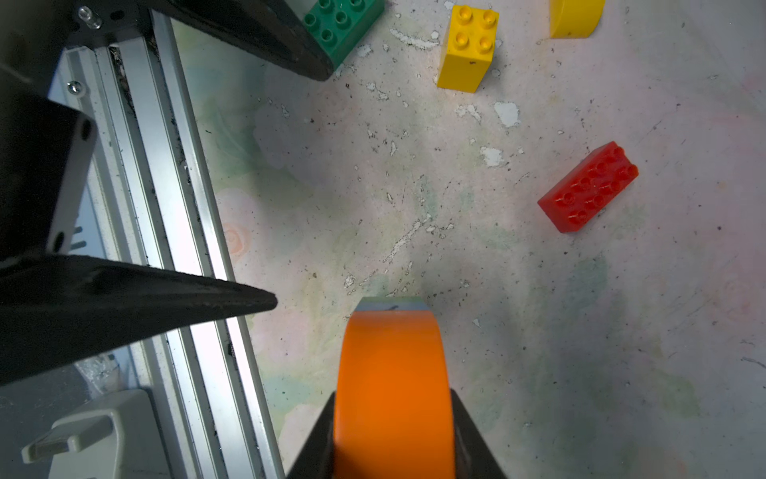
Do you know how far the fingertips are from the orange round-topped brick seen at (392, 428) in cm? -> 2.4 cm
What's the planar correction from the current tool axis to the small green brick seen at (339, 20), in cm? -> left 3.7 cm, up 13.8 cm
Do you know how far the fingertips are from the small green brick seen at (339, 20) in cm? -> 23.4 cm
